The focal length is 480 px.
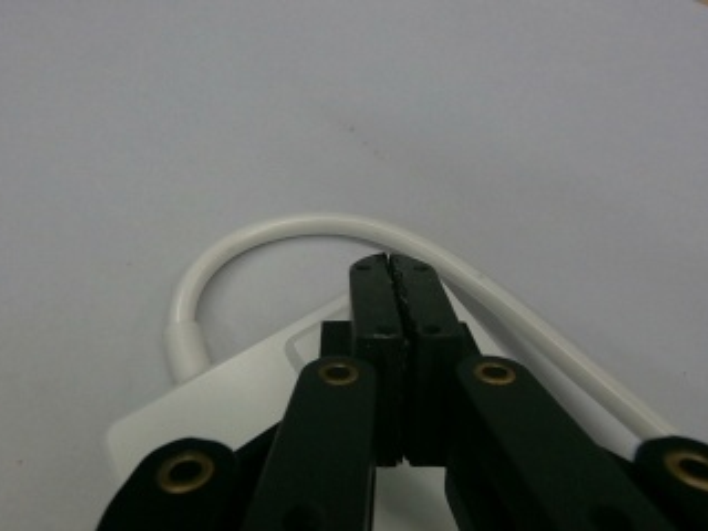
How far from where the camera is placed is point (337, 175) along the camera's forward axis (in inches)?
6.69

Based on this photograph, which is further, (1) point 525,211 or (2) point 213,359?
(1) point 525,211

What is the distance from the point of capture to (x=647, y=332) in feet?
0.47

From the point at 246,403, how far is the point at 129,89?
0.15 metres

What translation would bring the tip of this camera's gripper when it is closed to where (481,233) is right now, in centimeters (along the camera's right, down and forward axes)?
(3.5, -1.7, 4.7)

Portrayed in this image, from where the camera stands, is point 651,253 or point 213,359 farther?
point 651,253

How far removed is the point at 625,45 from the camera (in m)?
0.22

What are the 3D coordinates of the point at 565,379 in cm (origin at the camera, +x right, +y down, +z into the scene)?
(5.9, 3.2, 13.4)

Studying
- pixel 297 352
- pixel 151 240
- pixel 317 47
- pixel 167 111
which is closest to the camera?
pixel 297 352

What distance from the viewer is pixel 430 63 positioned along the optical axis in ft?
0.67

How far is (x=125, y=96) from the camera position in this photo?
0.19 meters

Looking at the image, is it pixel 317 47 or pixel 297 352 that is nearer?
pixel 297 352

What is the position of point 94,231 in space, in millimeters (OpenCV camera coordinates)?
(-84, -11, 154)

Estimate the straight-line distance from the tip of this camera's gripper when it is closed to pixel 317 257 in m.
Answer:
0.04

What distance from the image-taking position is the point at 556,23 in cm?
22.4

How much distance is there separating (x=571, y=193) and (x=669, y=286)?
43mm

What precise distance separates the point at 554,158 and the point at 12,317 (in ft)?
0.61

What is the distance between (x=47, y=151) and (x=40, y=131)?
0.01 m

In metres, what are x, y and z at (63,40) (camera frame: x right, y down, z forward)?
(-0.126, -0.097, 0.204)

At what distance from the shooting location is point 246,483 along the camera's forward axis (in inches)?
2.33

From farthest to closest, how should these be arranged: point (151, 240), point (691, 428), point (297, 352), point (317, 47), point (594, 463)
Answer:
point (317, 47) → point (151, 240) → point (691, 428) → point (297, 352) → point (594, 463)

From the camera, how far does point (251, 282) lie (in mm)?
146

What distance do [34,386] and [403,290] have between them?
0.11 m

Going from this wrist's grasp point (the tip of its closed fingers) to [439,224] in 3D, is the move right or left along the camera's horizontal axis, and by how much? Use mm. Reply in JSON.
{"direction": "right", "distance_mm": 21}

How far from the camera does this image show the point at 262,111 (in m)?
0.19

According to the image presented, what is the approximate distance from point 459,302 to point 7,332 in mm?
129

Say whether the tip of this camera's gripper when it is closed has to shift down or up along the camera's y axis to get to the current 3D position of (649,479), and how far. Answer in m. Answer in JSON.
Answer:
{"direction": "down", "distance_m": 0.018}
